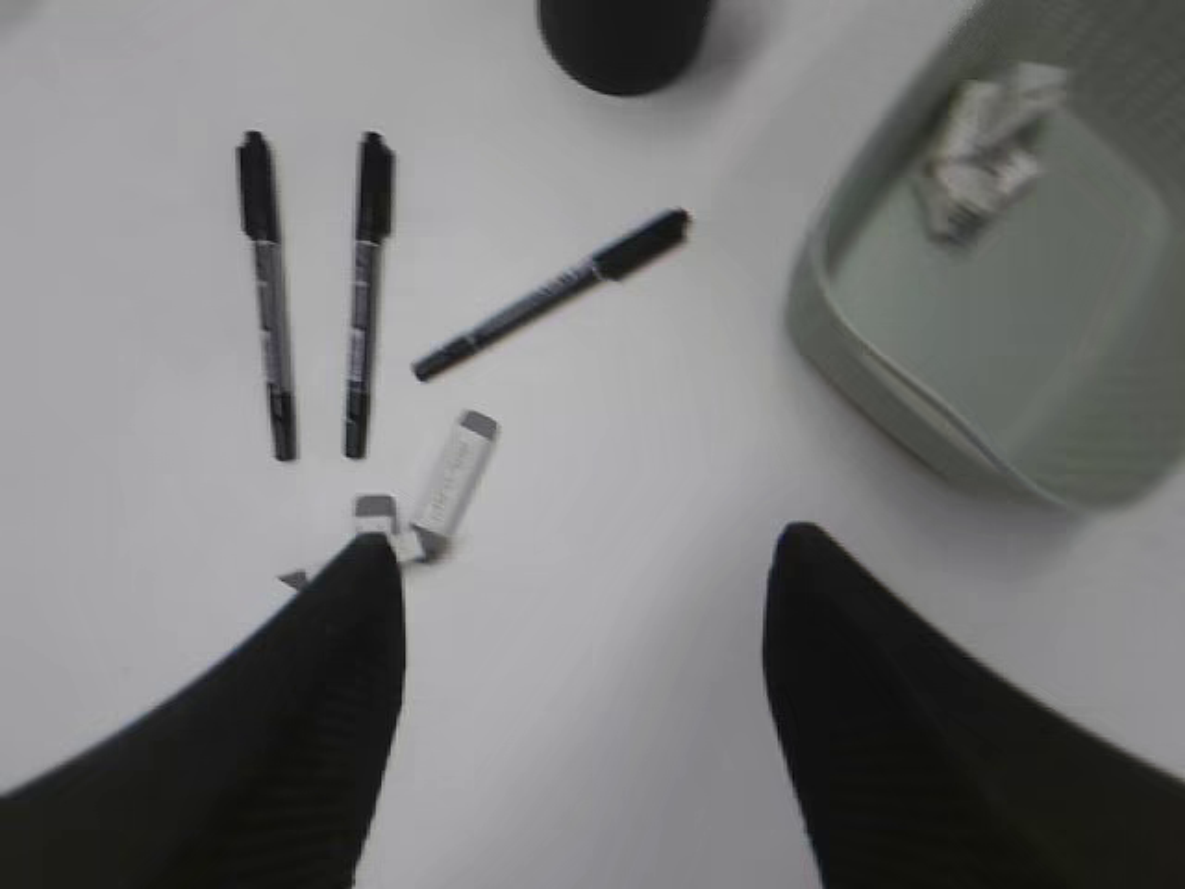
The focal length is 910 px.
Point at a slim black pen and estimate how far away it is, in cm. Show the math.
Position in the image: (376, 162)
Edge pixels: (360, 458), (377, 137)
Size in pixels = sqrt((377 - 360)^2 + (458 - 137)^2) = 321 px
Actual size: about 13.9 cm
Depth = focal length * actual size / size in pixels = 910 * 13.9 / 321 = 39.4 cm
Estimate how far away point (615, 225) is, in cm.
40.3
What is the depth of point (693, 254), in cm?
40.4
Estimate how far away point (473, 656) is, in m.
0.375
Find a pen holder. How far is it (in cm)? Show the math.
Position in the image: (623, 47)
Edge pixels: (550, 48), (698, 48)
Size in pixels = 698 - 550 = 148 px
Actual size: about 6.5 cm
Depth = focal length * actual size / size in pixels = 910 * 6.5 / 148 = 40.0 cm
